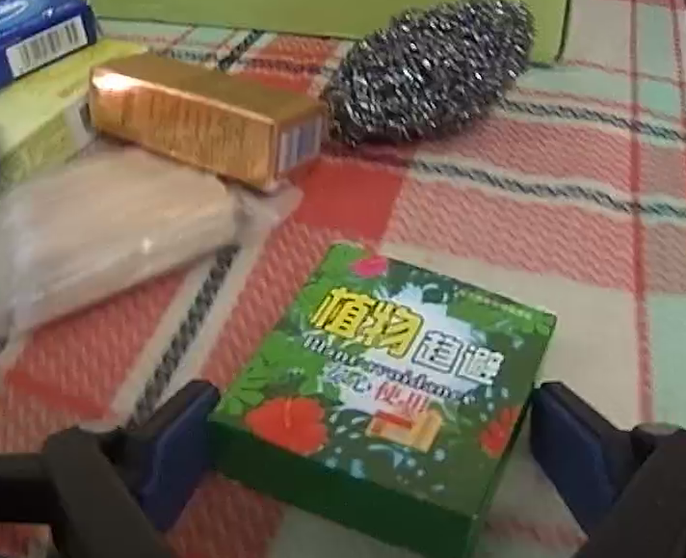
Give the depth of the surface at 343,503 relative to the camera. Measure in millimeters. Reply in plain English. Around 127 mm.
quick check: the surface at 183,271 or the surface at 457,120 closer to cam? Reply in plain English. The surface at 183,271 is nearer the lens.
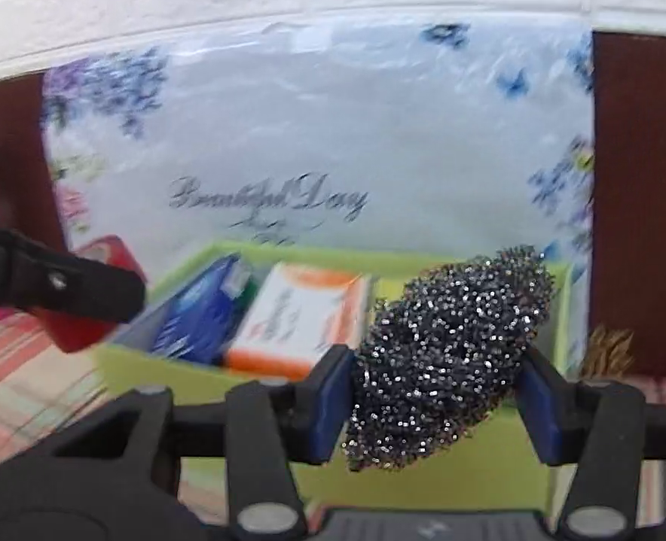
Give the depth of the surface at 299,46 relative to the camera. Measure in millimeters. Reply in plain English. Around 365 mm.
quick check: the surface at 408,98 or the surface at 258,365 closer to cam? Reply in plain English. The surface at 258,365 is nearer the lens.
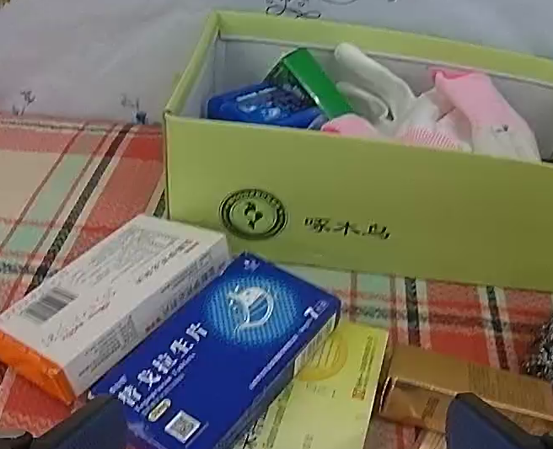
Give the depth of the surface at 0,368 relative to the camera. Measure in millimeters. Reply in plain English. Around 280 mm.
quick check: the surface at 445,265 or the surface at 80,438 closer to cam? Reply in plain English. The surface at 80,438 is nearer the lens.
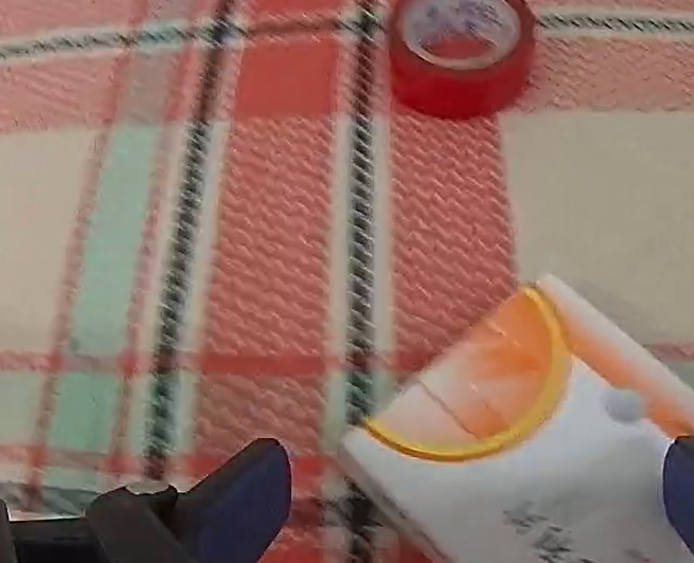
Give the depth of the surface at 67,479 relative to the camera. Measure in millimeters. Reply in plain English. Around 185 mm.
